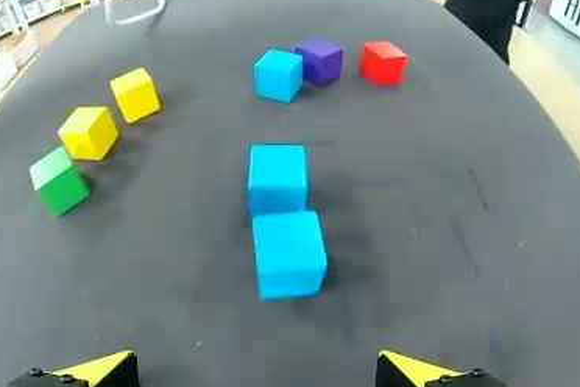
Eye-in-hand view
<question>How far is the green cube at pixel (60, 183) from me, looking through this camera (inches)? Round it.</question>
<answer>7</answer>
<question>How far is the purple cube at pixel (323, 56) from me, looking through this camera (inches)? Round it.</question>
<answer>9</answer>
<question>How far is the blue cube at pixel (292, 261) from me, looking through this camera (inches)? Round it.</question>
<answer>6</answer>
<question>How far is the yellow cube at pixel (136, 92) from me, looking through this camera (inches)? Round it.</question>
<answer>9</answer>
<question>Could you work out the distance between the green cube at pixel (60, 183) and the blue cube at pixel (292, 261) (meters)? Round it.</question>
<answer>0.16</answer>
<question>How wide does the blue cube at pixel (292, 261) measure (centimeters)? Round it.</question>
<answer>3</answer>
